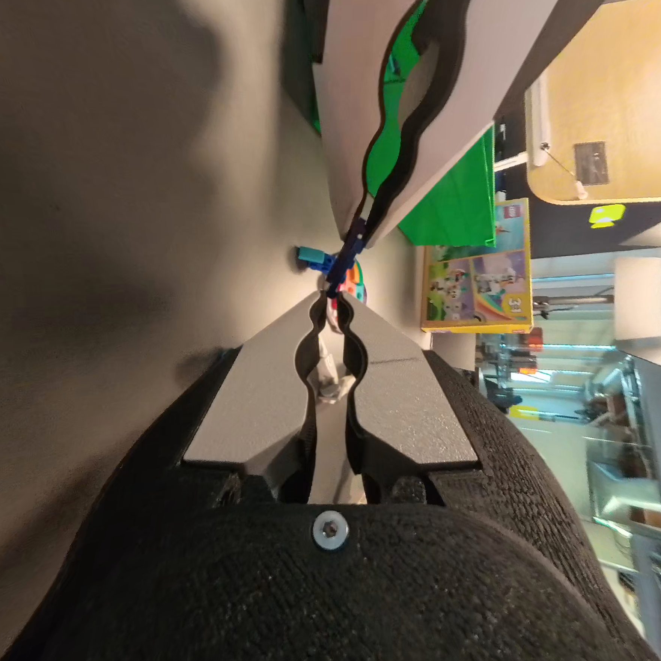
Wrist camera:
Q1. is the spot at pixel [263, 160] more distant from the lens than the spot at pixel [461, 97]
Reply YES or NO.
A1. YES

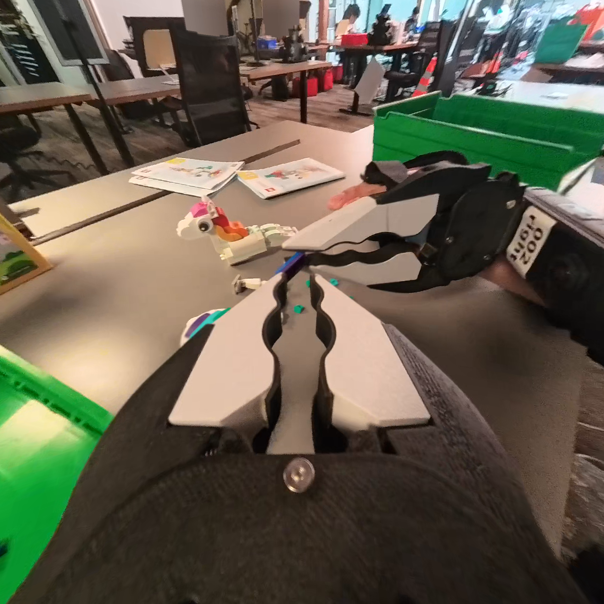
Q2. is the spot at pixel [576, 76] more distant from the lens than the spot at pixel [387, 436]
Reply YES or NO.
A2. YES

